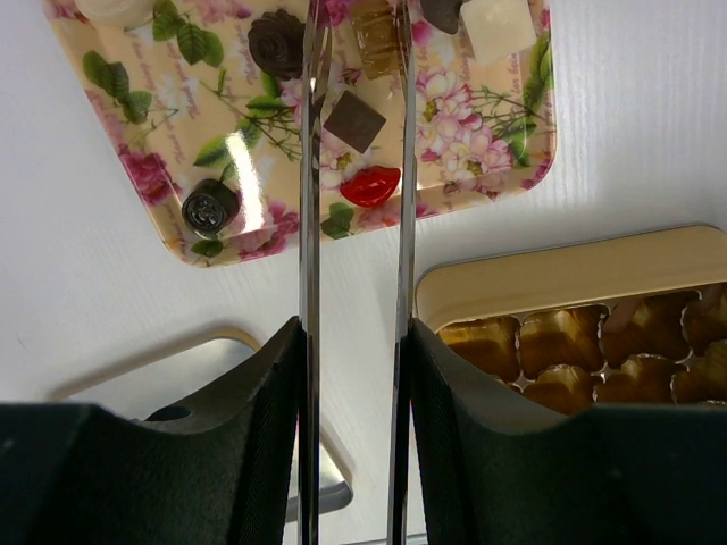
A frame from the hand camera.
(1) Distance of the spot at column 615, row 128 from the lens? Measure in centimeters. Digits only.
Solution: 22.6
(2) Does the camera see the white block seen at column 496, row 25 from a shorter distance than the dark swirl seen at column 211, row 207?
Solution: yes
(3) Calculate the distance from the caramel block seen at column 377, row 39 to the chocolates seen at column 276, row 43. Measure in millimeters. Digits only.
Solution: 44
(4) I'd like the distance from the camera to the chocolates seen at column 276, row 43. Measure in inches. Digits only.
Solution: 7.6
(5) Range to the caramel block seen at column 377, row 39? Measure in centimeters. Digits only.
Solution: 19.0
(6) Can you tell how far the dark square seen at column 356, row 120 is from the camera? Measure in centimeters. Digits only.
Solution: 20.8
